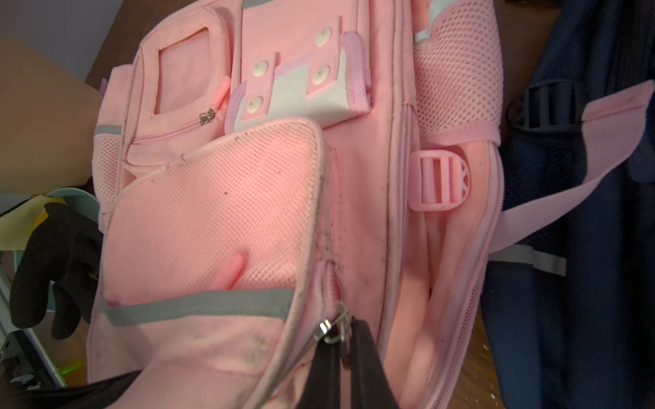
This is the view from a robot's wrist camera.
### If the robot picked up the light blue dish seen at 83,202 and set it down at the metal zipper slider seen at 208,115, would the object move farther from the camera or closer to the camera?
Closer.

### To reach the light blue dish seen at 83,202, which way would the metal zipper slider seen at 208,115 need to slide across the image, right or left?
Left.

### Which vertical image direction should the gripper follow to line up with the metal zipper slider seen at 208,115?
Up.

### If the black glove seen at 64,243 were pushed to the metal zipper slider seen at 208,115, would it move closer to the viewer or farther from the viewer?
Closer.

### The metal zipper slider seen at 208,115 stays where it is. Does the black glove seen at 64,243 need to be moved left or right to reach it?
Right.

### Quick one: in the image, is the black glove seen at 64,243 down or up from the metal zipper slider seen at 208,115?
Down.

